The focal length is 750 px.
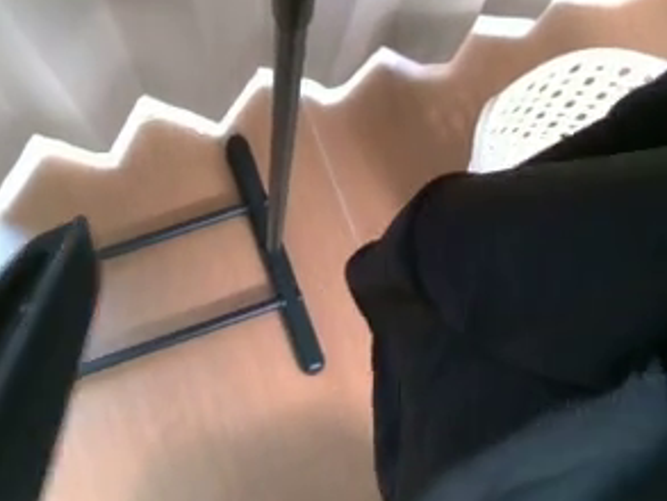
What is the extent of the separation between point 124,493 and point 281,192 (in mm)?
569

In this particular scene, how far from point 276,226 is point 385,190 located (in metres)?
0.325

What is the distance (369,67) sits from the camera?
4.291ft

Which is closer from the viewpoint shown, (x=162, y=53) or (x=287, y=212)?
(x=162, y=53)

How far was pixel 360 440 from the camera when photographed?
1.163 metres

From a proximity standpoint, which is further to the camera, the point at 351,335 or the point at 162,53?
the point at 351,335

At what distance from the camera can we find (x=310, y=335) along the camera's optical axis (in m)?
1.161

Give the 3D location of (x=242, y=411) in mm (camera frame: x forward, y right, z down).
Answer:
(1152, -145, 251)

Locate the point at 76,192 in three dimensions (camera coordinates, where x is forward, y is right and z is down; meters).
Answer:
(1.199, -0.420, -0.095)

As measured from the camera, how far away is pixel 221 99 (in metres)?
1.181

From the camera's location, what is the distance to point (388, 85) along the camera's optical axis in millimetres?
1308

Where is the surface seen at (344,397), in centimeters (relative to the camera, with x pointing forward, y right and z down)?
(117.5, 1.5, 23.3)

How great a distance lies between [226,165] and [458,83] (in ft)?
1.424

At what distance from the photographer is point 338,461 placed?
115.1cm

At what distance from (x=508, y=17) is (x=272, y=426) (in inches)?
32.12

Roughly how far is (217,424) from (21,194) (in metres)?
0.486

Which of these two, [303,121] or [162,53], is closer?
[162,53]

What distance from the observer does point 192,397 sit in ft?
3.767

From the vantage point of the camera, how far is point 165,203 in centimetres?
121.3

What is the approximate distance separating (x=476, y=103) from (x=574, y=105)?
0.209 m

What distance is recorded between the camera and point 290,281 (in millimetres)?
1175
